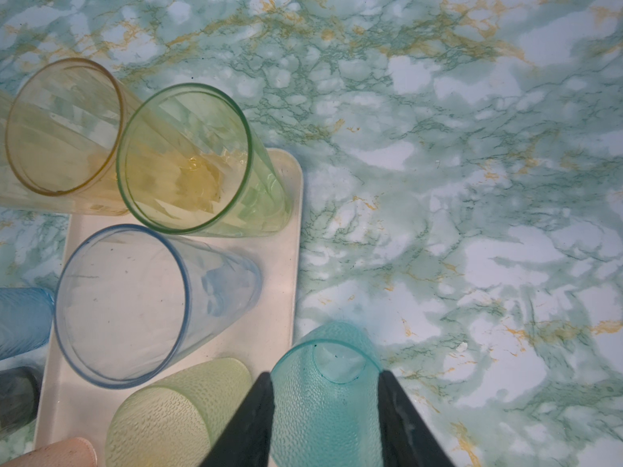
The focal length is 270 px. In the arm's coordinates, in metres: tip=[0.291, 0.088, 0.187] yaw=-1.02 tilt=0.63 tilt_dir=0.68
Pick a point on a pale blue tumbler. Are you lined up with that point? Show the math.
Pale blue tumbler: at (3, 320)
Spot straight below the gripper: (335, 318)
Gap right in the image ≈ -0.324 m
Gap up in the image ≈ -0.004 m
Image right, in the arm's axes = (cos(yaw), sin(yaw)) = (cos(-1.02), sin(-1.02)) = (0.523, -0.852)
Image up, in the arm's axes = (-sin(yaw), cos(yaw)) = (0.852, 0.523)
Move = gap right * image right + gap up * image up = -0.324 * (0.523, -0.852) + (-0.004) * (0.852, 0.523) = (-0.173, 0.274) m
New position = tip + move = (0.291, 0.088) + (-0.173, 0.274) = (0.118, 0.362) m
Length of the move = sqrt((-0.173)^2 + 0.274^2) = 0.324 m
Lined up (within 0.02 m)? 0.324 >= 0.02, so no
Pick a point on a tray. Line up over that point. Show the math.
Tray: at (77, 406)
Spot straight below the gripper: (335, 318)
Gap right in the image ≈ -0.281 m
Gap up in the image ≈ -0.094 m
Image right, in the arm's axes = (cos(yaw), sin(yaw)) = (cos(-1.02), sin(-1.02)) = (0.523, -0.852)
Image up, in the arm's axes = (-sin(yaw), cos(yaw)) = (0.852, 0.523)
Move = gap right * image right + gap up * image up = -0.281 * (0.523, -0.852) + (-0.094) * (0.852, 0.523) = (-0.227, 0.190) m
New position = tip + move = (0.291, 0.088) + (-0.227, 0.190) = (0.064, 0.278) m
Length of the move = sqrt((-0.227)^2 + 0.190^2) = 0.296 m
Lined up already (within 0.02 m)? 0.296 >= 0.02, so no
